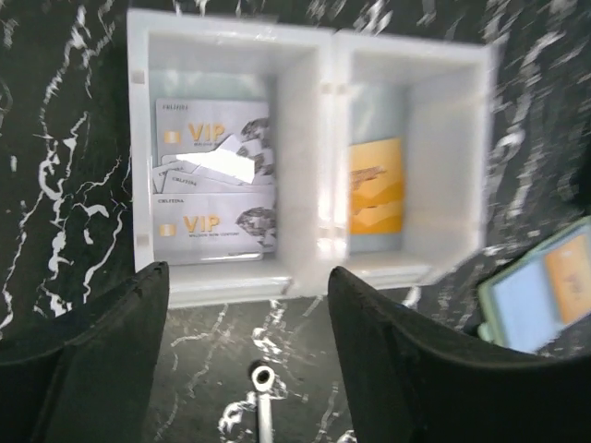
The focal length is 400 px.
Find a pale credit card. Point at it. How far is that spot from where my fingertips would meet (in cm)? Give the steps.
Where the fingertips would meet: pixel (246, 272), depth ≈ 14.9 cm
Pale credit card: pixel (212, 226), depth ≈ 30.4 cm
Forward = object depth - fingertip depth = 30.4 - 14.9 = 15.5 cm
Right of the fingertips ≈ -2.8 cm
Down from the fingertips ≈ -1.7 cm
Straight-line distance = √(forward² + right² + down²) = √(15.5² + (-2.8)² + (-1.7)²) = 15.8 cm
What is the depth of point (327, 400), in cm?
36.0
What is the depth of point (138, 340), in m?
0.109
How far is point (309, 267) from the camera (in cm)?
26.5
